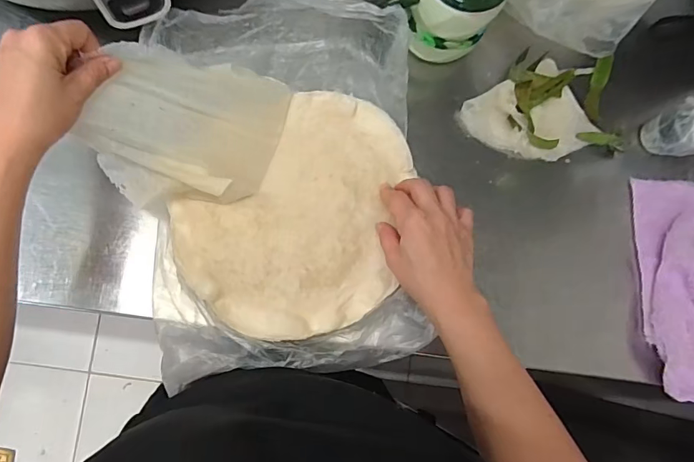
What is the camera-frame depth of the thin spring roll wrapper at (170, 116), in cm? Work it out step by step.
Edges: (83, 107), (270, 162)
Real size across the line of sight ≈ 18.5 cm
Apparent size = √((270 − 83)² + (162 − 107)²) = 195 px
Focal length ≈ 450 px
Distance from the camera = focal length × real size ÷ apparent size = 450 × 18.5 ÷ 195 = 42.7 cm
